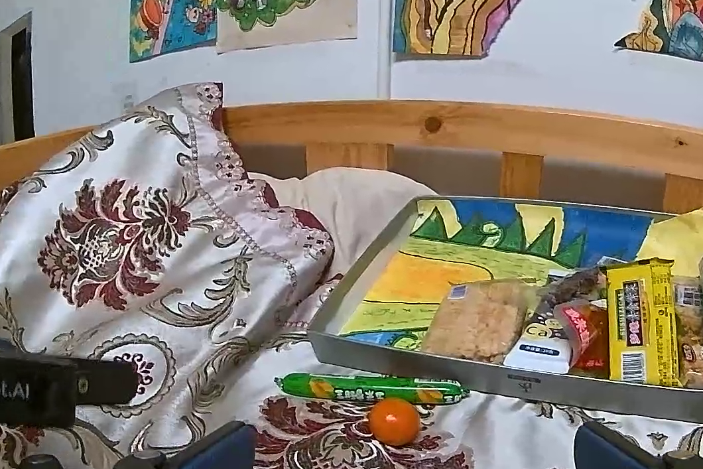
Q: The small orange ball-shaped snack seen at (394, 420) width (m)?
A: Approx. 0.034 metres.
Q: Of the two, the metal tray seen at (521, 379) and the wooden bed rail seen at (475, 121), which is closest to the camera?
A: The metal tray.
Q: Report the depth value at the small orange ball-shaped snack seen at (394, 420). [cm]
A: Approx. 31.4 centimetres.
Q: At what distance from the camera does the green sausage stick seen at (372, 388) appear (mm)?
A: Approx. 358 millimetres.
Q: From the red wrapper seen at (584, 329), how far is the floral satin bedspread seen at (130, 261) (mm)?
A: Approx. 425 millimetres.
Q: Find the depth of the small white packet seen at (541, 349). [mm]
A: Approx. 342 millimetres.
